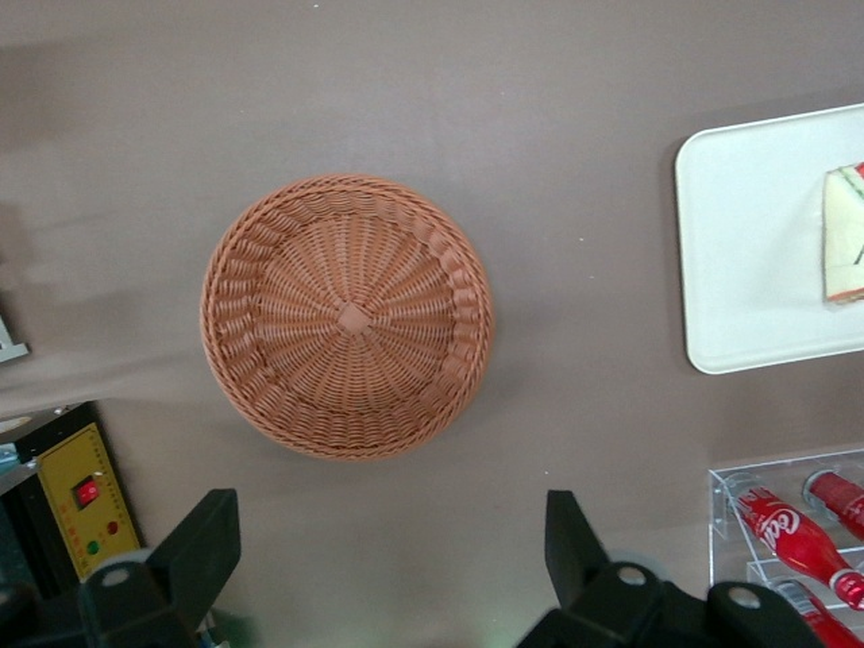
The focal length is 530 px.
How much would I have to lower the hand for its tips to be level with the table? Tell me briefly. To bring its tips level with the table, the hand must descend 42.4 cm.
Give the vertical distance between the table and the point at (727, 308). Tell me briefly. The point at (727, 308) is 0.0 cm above the table.
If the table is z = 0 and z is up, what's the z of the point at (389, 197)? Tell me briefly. The point at (389, 197) is 5.1 cm above the table.
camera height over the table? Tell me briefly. The lens's height over the table is 57.3 cm.
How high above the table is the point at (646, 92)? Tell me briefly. The point at (646, 92) is 0.0 cm above the table.
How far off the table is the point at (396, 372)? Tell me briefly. The point at (396, 372) is 1.5 cm above the table.
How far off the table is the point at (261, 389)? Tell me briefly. Measured up from the table, the point at (261, 389) is at 3.1 cm.
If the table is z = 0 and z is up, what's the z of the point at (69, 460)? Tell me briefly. The point at (69, 460) is 6.7 cm above the table.
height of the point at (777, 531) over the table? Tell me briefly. Measured up from the table, the point at (777, 531) is at 10.3 cm.
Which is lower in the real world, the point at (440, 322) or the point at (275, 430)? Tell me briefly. The one that's lower is the point at (440, 322).
